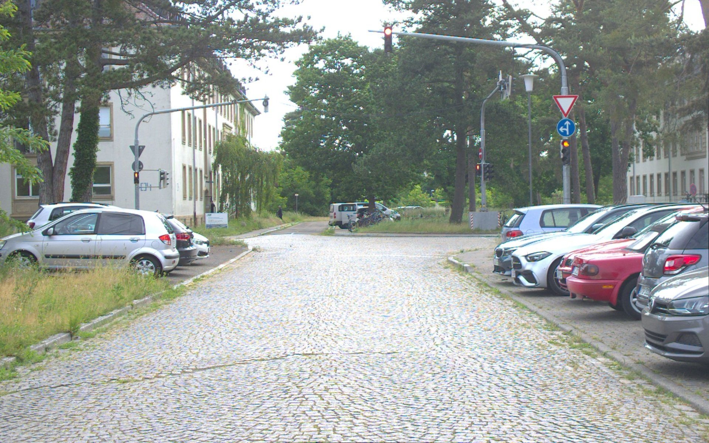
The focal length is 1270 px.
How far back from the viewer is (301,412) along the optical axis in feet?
30.0

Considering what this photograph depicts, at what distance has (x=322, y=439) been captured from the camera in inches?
322

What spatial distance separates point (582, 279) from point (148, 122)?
59.6 m

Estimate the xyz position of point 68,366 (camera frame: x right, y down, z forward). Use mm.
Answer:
(-2867, 1500, 12797)

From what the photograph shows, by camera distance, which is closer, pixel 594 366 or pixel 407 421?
pixel 407 421

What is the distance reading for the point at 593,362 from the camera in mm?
12685

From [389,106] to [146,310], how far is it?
50468 mm

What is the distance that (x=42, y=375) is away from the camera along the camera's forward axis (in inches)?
481

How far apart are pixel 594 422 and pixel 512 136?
57.3m

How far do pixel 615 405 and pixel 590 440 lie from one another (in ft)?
5.38

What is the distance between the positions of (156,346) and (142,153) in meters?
61.4

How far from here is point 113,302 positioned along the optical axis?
18734 millimetres

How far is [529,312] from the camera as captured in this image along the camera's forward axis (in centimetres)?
1854

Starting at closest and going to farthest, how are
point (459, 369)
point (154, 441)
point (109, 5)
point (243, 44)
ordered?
point (154, 441) → point (459, 369) → point (243, 44) → point (109, 5)

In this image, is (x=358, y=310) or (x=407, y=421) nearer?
(x=407, y=421)

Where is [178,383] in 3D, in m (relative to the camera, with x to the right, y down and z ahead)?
(-1.51, 1.45, 11.03)

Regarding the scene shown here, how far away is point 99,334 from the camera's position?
624 inches

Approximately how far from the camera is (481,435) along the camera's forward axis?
8.35m

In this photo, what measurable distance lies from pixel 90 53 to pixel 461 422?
37.2 meters

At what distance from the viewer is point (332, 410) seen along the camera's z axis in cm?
922

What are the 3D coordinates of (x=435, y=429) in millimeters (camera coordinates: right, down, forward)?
(565, 1426, 8535)

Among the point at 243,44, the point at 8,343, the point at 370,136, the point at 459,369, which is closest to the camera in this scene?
the point at 459,369

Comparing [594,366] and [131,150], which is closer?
[594,366]
